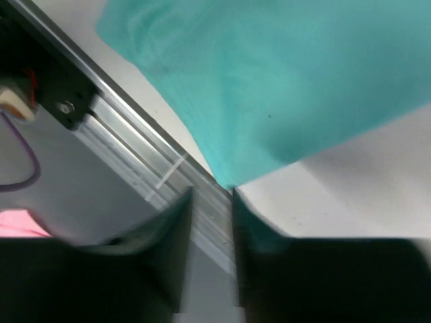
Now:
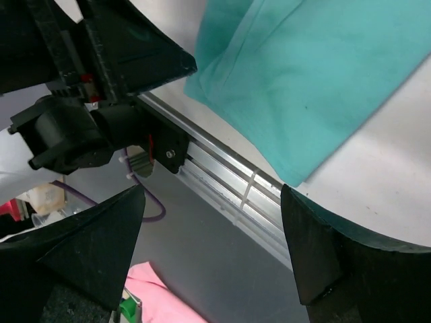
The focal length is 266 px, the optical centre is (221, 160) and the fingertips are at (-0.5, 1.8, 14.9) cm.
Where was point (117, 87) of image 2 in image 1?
out of view
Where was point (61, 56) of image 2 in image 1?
out of view
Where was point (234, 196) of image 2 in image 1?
[151, 174]
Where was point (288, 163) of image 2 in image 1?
[230, 168]
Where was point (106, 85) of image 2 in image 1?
out of view
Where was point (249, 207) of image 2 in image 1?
[169, 189]
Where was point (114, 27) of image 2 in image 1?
out of view
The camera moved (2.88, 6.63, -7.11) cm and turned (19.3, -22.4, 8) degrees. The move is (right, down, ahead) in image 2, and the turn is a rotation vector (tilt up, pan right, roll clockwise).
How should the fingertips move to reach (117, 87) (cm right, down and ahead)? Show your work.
Match in image 1: out of view, so can't triangulate
Depth by eye ≈ 16.9 cm
Right of the camera = (x - centre x) × depth / focal length = (117 - 221) × 16.9 / 266 = -6.6 cm
Down from the camera = (y - centre y) × depth / focal length = (87 - 160) × 16.9 / 266 = -4.6 cm
From the fingertips = (right, down, depth) - fingertips = (-6.6, -4.6, 16.9) - (-0.5, 1.8, 14.9) = (-6.1, -6.4, 2.0) cm
Between the fingers? no
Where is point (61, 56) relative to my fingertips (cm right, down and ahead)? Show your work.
Match in image 1: out of view, so can't triangulate
Depth by eye ≈ 16.8 cm
Right of the camera ≈ -10.2 cm
Down from the camera ≈ -6.7 cm
From the fingertips = (right, down, depth) - fingertips = (-10.2, -6.7, 16.8) - (-0.5, 1.8, 14.9) = (-9.7, -8.5, 1.9) cm
Between the fingers? no
